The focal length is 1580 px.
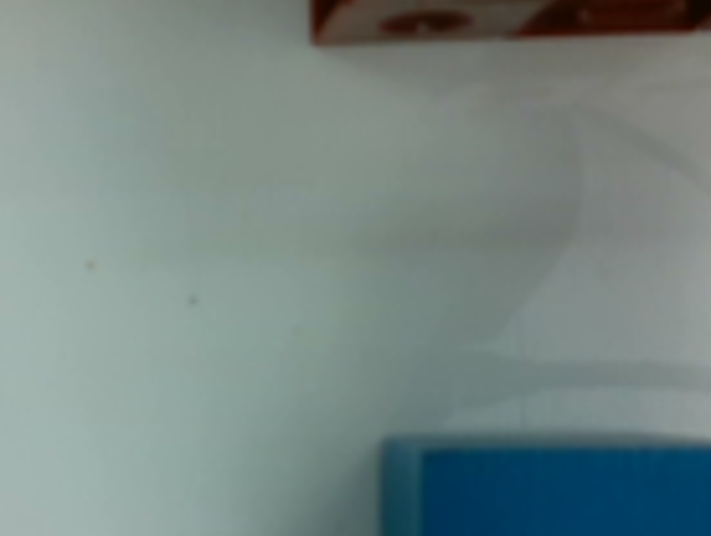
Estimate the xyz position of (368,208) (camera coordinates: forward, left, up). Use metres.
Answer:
(0.157, -0.001, 0.006)

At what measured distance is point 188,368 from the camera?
15.3 cm

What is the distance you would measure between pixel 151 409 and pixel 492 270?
0.119ft

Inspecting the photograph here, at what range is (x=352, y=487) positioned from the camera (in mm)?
155

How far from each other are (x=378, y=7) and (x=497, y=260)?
0.03 meters

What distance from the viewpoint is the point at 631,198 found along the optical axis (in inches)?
6.35

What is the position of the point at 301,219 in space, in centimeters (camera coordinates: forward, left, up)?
(15.6, 0.5, 0.5)

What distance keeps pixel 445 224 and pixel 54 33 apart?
0.139ft

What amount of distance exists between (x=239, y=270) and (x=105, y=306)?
14 millimetres

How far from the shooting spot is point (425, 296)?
15.7cm

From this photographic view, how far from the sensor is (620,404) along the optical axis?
0.16m

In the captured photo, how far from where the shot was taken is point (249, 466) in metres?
0.15

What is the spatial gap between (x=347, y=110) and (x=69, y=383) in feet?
0.12

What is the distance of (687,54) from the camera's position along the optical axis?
163 millimetres

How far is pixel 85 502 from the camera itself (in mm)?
151

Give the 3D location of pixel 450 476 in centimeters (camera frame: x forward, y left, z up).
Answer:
(12.8, -0.8, -1.7)

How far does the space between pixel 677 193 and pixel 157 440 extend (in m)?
0.06

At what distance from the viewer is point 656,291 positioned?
0.529 ft
